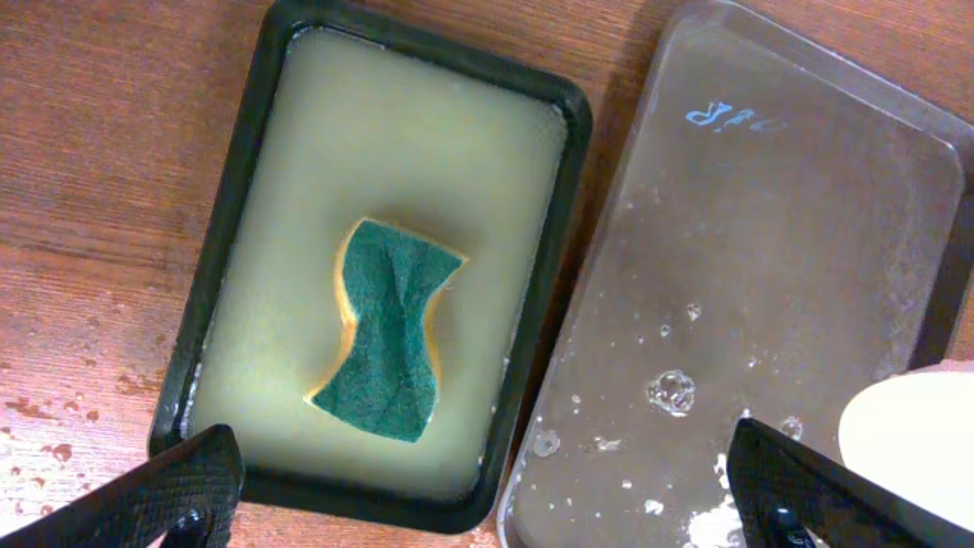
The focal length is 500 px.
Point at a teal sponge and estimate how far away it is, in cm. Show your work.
Pixel: (387, 329)
Opposite edges: (366, 431), (411, 235)
Span in the image = √((411 - 366)² + (431 - 235)²) = 201 px
True span ≈ 11.6 cm
Distance from the camera = focal length × true span / span in the image = 500 × 11.6 / 201 = 28.9 cm
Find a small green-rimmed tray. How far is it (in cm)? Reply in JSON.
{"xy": [563, 229], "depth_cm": 31.9}
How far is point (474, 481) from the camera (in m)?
0.316
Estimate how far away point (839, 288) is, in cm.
37.8
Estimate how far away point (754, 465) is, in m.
0.086
